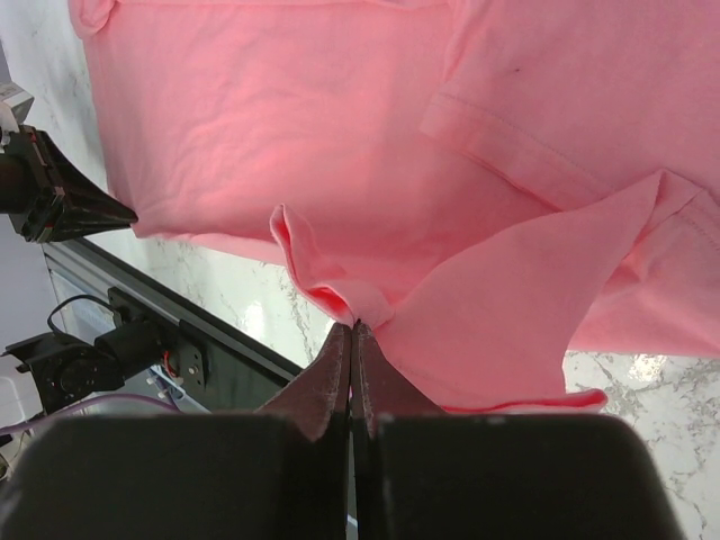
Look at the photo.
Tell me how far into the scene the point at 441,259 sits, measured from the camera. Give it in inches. 11.0
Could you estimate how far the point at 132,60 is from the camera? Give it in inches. 15.6
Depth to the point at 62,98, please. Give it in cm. 50.0
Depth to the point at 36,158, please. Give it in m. 0.408
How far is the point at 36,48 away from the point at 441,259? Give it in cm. 52.9
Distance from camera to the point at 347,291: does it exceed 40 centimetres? Nope.
